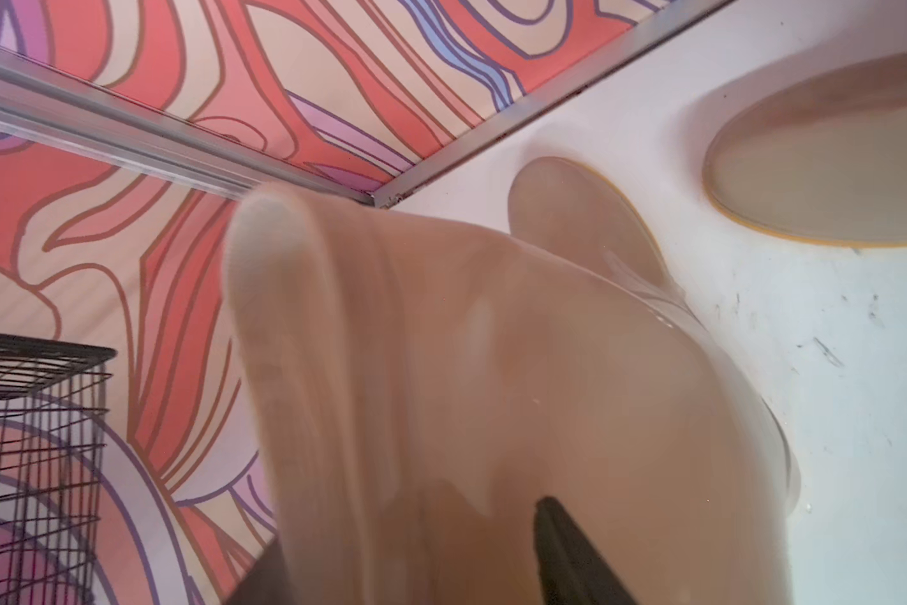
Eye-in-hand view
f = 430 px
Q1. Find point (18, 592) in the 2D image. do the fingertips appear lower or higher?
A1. higher

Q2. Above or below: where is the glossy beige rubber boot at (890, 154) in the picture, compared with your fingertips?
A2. above

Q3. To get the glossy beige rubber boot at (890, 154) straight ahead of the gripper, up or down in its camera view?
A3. up

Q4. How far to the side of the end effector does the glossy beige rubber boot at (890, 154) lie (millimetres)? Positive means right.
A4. +201

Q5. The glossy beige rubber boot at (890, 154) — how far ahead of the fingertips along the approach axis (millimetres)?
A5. 126

